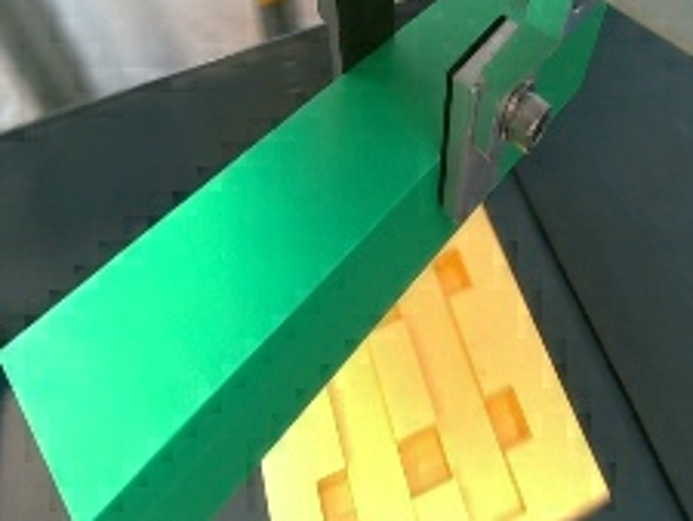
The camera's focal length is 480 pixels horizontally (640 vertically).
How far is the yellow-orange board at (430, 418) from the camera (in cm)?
34.2
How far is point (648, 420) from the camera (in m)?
0.398
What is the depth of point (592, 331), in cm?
44.6
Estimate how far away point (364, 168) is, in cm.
13.8
